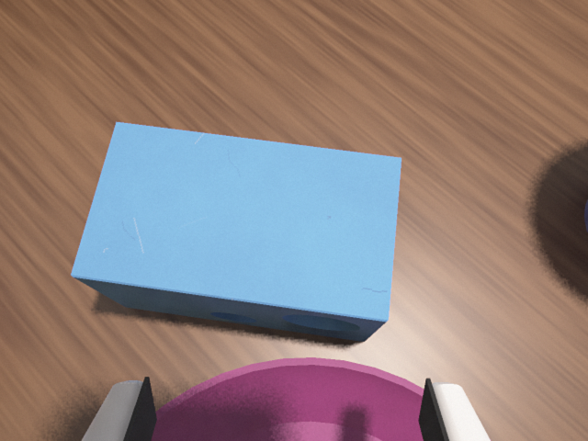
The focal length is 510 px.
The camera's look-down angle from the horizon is 70°.
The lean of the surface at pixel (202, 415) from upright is 49°.
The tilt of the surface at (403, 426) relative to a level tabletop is 39°.
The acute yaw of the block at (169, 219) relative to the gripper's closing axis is 8°.
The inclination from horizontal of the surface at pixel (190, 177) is 0°.
